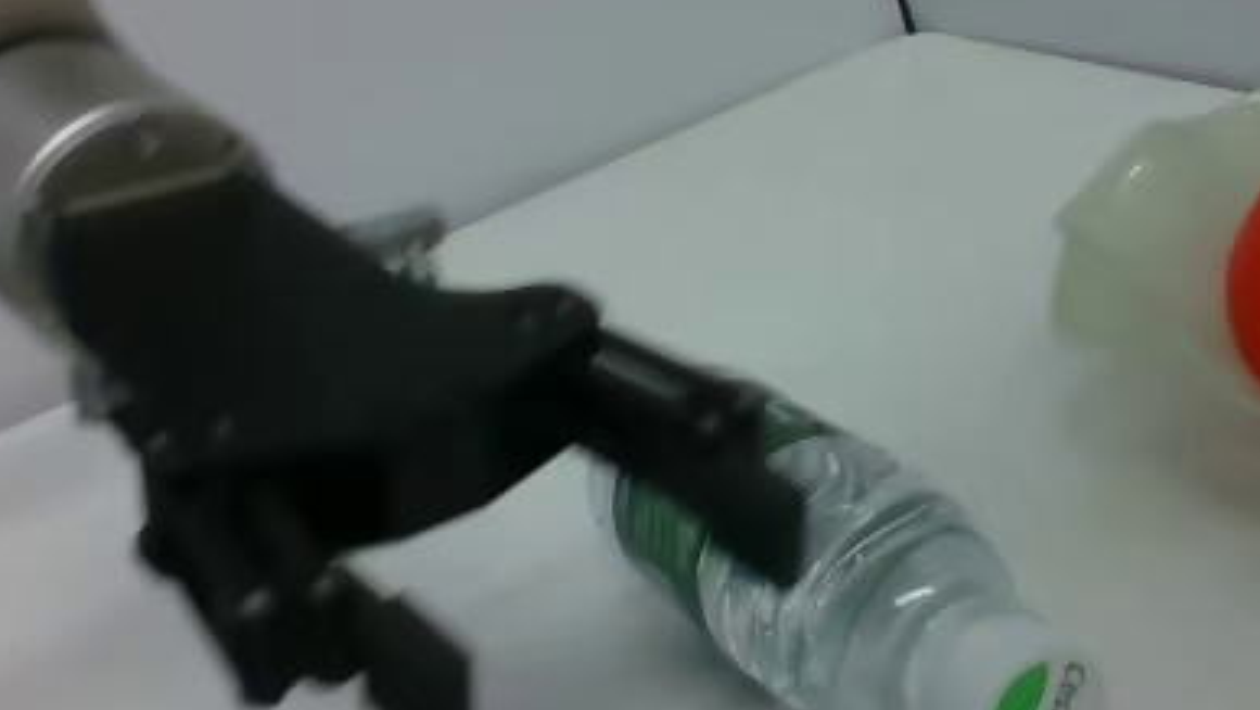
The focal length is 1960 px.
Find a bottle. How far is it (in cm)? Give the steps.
Pixel: (831, 591)
Endpoints: (785, 703), (943, 492)
Span in pixels = sqrt((943 - 785)^2 + (703 - 492)^2) = 264 px
Actual span ≈ 5.8 cm
Depth = focal length * actual span / span in pixels = 1960 * 5.8 / 264 = 43.1 cm
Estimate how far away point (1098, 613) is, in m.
0.461
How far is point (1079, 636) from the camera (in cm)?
45.4
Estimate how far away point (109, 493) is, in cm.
72.0
